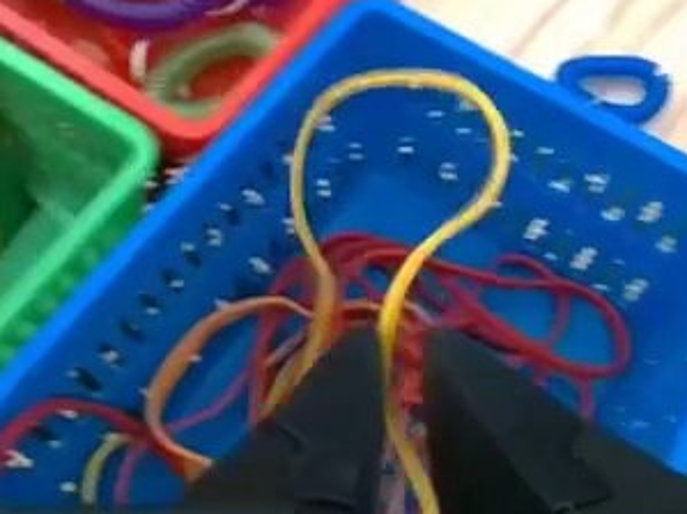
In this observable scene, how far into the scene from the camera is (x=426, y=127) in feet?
0.641

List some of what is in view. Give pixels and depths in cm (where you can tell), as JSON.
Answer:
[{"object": "green basket", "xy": [67, 161], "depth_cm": 19.5}, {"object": "yellow band", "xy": [405, 182]}]

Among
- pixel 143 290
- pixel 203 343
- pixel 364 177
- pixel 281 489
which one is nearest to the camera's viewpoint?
pixel 281 489

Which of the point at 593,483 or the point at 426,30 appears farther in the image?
the point at 426,30

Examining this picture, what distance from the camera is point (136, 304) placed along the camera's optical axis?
0.532 ft

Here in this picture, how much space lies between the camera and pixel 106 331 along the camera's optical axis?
15.8 centimetres

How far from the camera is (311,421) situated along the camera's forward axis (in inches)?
2.91

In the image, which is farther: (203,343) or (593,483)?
(203,343)

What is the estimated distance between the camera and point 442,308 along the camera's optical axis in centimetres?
19.8

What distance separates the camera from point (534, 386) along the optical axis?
0.082 meters

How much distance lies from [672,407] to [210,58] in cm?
15.8

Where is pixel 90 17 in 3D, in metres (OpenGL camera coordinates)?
(-0.077, 0.073, -0.222)

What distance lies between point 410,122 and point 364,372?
0.402ft

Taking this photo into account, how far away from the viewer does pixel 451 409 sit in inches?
3.36

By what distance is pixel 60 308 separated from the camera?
14.7cm

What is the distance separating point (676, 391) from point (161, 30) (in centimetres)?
16.9

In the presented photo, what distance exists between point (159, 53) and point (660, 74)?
282mm

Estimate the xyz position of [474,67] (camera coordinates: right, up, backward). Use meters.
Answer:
(0.030, 0.044, -0.171)
